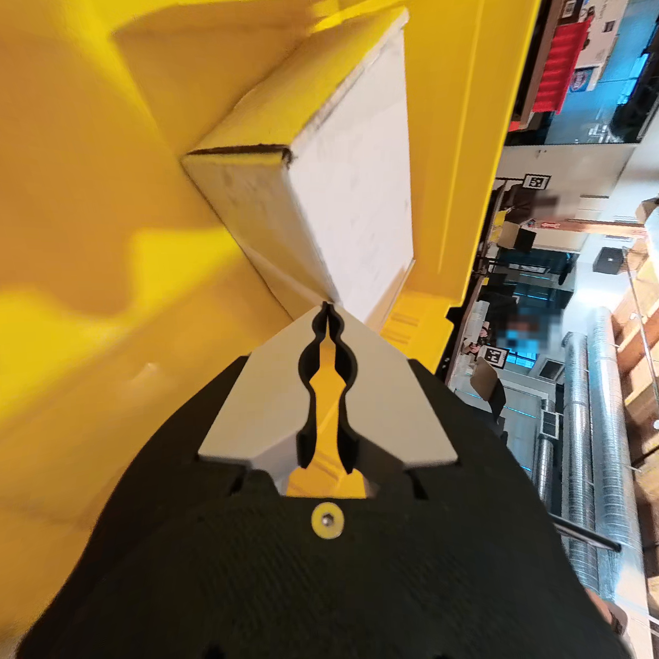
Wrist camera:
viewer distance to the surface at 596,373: 487 centimetres
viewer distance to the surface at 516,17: 14 centimetres
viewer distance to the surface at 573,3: 106 centimetres
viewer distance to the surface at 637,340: 477 centimetres
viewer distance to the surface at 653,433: 393 centimetres
